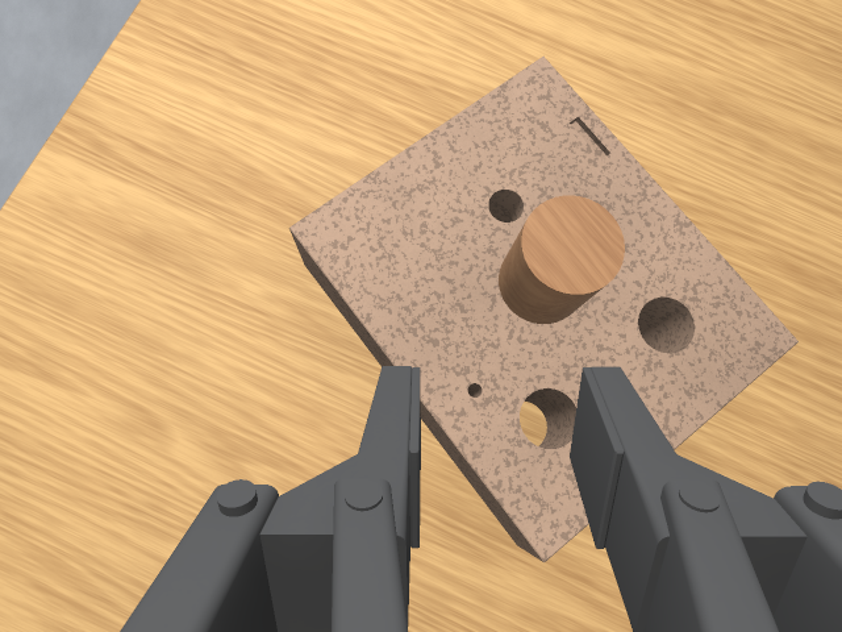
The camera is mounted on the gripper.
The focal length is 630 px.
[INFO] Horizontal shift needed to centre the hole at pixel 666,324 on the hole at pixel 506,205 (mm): 82
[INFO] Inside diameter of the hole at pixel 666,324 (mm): 23
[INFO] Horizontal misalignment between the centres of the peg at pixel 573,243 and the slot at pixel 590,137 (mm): 70
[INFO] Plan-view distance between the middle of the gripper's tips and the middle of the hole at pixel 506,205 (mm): 101
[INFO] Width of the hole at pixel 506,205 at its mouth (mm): 15
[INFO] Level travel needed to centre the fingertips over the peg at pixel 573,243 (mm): 77
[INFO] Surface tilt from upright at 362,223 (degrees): 90
